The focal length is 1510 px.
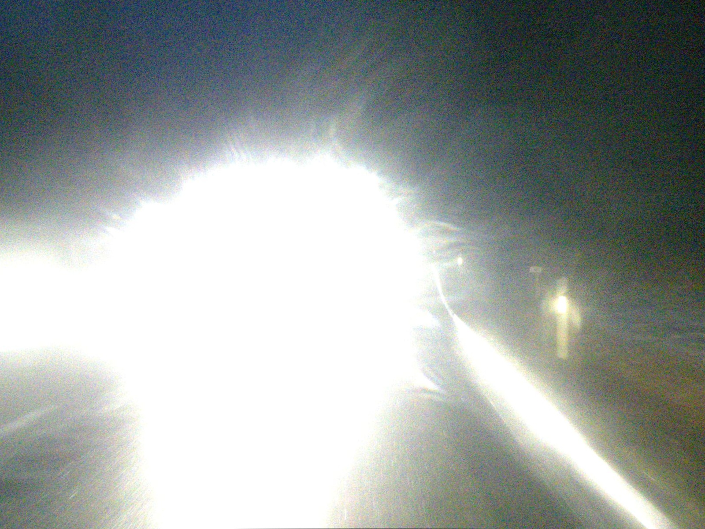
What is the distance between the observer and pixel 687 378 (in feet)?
47.0

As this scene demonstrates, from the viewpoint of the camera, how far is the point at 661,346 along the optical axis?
18.0 metres

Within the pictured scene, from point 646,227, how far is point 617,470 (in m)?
25.4

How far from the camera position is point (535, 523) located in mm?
8157

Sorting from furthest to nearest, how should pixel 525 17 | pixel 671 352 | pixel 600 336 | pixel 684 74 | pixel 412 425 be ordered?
pixel 525 17 > pixel 684 74 > pixel 600 336 > pixel 671 352 > pixel 412 425

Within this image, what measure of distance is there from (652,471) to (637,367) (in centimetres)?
683

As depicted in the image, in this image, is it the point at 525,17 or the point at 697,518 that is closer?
the point at 697,518

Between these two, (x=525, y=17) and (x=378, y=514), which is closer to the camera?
(x=378, y=514)

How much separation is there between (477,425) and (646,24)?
794 inches

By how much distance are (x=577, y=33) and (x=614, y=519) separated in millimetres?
28710

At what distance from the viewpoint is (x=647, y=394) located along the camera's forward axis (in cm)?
1394

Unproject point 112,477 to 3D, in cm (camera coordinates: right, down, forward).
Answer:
(-152, 134, 958)

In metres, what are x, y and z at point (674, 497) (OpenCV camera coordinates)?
(1.78, 1.28, 8.33)

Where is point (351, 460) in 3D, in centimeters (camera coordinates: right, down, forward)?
(-1, 133, 1034)

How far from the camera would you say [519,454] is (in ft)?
34.8

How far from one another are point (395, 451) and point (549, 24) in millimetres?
26017

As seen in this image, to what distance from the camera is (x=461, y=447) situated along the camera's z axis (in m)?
11.1

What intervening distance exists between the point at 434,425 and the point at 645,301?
53.0ft

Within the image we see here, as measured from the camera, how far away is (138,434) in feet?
38.9

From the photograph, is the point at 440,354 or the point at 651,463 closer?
the point at 651,463

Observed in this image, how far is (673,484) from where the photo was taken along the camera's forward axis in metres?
8.73

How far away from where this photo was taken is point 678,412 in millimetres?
12678

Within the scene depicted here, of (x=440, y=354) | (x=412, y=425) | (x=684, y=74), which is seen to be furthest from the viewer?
(x=684, y=74)
